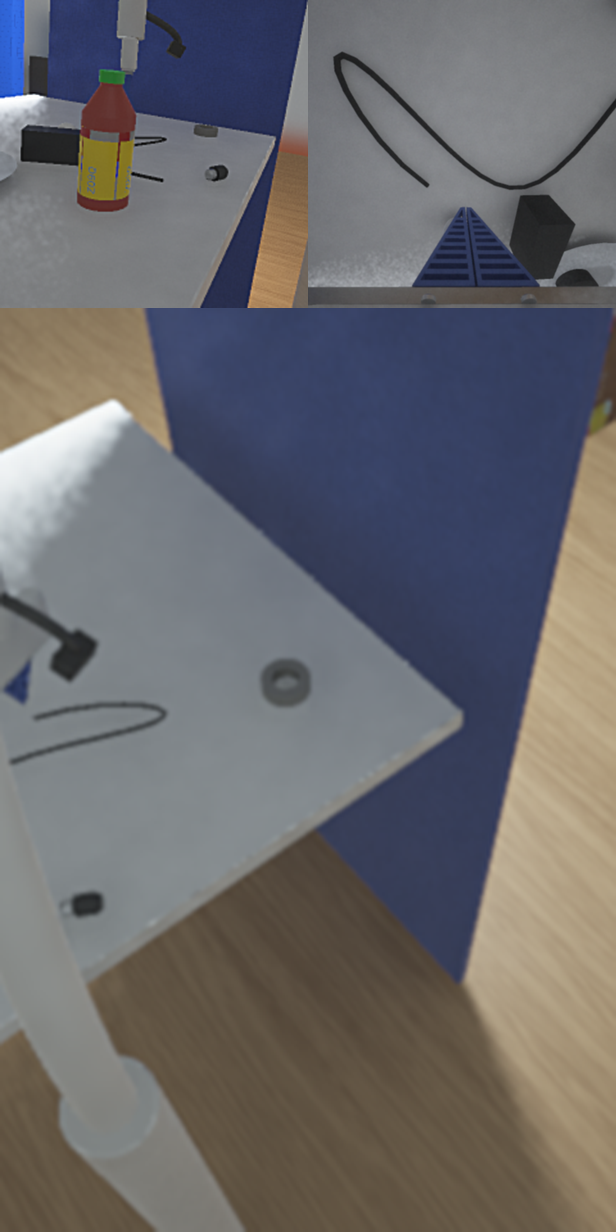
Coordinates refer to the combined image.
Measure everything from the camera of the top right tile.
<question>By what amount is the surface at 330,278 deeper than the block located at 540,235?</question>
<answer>Around 2.7 inches, I think.</answer>
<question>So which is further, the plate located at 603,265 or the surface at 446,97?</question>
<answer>The plate located at 603,265 sits farther back.</answer>
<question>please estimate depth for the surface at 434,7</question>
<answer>I'd say 5.6 inches.</answer>
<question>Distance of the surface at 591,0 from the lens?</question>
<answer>Depth: 6.1 inches.</answer>
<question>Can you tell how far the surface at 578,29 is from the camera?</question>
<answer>Roughly 6.4 inches from the viewpoint.</answer>
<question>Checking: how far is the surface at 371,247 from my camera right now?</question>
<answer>It's about 9.6 inches away.</answer>
